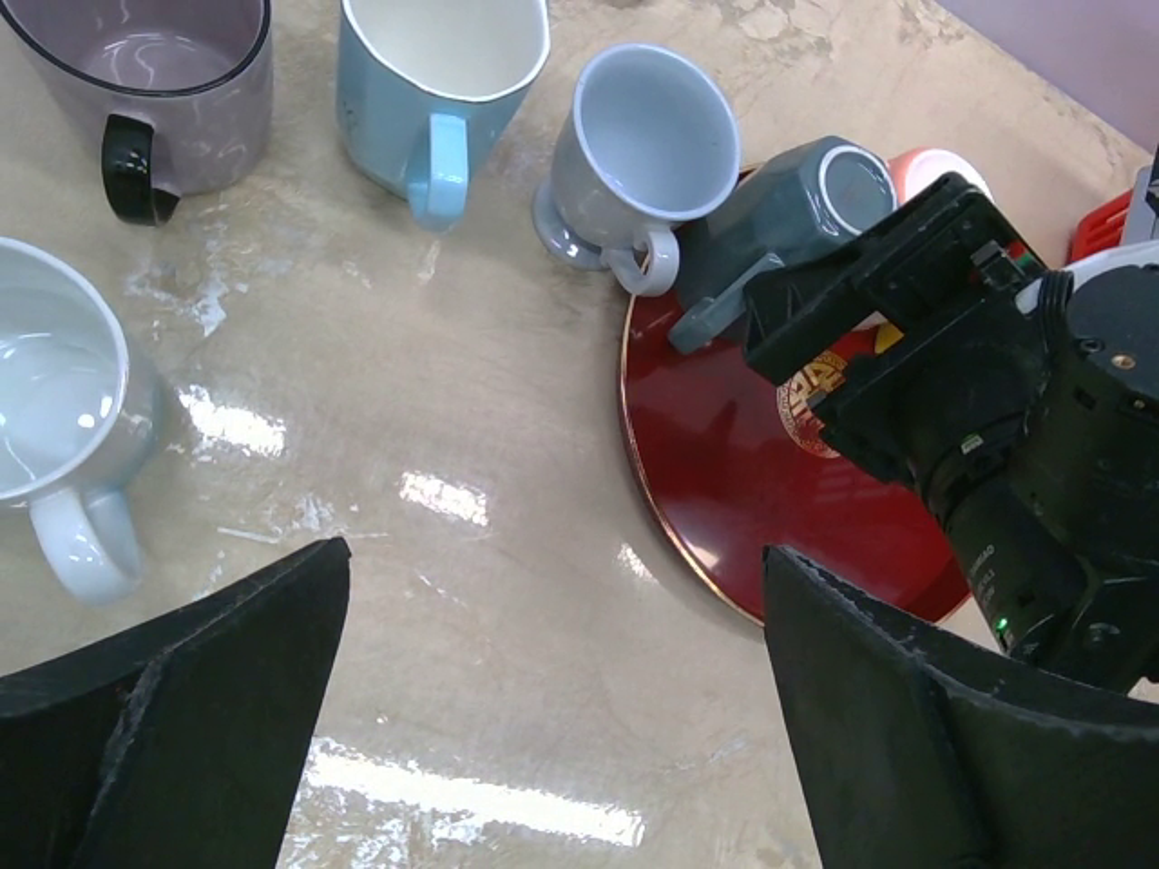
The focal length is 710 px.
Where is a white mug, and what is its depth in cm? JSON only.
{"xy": [55, 408], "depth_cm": 29.6}
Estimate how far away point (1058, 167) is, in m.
0.585
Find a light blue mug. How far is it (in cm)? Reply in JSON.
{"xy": [435, 82], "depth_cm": 27.8}
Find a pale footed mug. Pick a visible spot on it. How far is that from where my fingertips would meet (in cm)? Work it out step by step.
Where the fingertips would meet: at (551, 557), depth ~ 14.8 cm
Pale footed mug: at (643, 145), depth ~ 35.7 cm
Forward = object depth - fingertip depth = 35.7 - 14.8 = 20.9 cm
Right of the fingertips ~ 3.5 cm
Down from the fingertips ~ -17.4 cm
Distance = sqrt(forward**2 + right**2 + down**2) = sqrt(20.9**2 + 3.5**2 + (-17.4)**2) = 27.4 cm
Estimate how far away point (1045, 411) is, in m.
0.171
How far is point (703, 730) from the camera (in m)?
0.387
